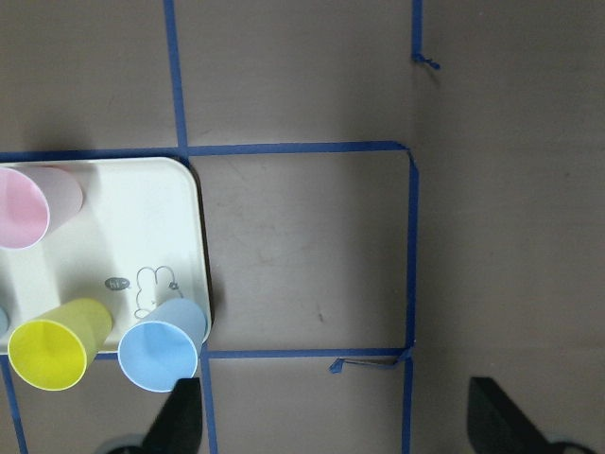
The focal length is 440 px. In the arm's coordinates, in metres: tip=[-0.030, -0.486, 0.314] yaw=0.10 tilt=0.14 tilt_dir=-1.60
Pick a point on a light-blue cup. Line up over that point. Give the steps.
Light-blue cup: pixel (158, 350)
Spot straight below the gripper: (321, 211)
Error right in the picture ≈ -0.175 m
Error up in the picture ≈ -0.143 m
Picture right, in the arm's axes = (cos(yaw), sin(yaw)) = (cos(0.10), sin(0.10)) = (0.995, 0.100)
Picture up, in the arm's axes = (-sin(yaw), cos(yaw)) = (-0.100, 0.995)
Move = error right · picture right + error up · picture up = -0.175 · (0.995, 0.100) + (-0.143) · (-0.100, 0.995) = (-0.160, -0.160) m
Goal = tip + move = (-0.030, -0.486) + (-0.160, -0.160) = (-0.190, -0.646) m
Length of the move = √((-0.160)² + (-0.160)²) = 0.226 m
Lined up before moving (within 0.02 m)? 0.226 ≥ 0.02, so no
